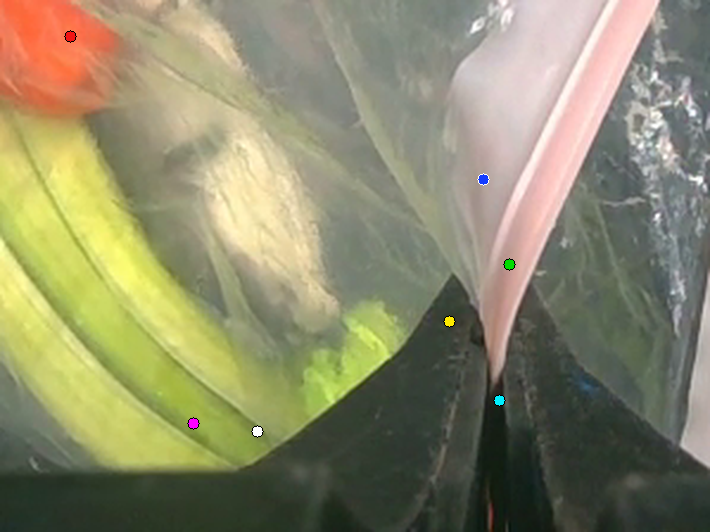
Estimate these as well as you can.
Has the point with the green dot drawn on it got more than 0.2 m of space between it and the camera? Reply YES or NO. NO.
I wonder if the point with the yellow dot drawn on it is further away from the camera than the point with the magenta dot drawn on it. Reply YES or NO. NO.
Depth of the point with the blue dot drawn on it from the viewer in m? 0.113 m.
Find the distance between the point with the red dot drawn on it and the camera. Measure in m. 0.306 m.
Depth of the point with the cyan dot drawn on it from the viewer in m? 0.099 m.
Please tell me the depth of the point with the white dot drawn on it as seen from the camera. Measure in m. 0.285 m.
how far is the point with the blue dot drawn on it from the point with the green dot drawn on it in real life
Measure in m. 0.010 m.
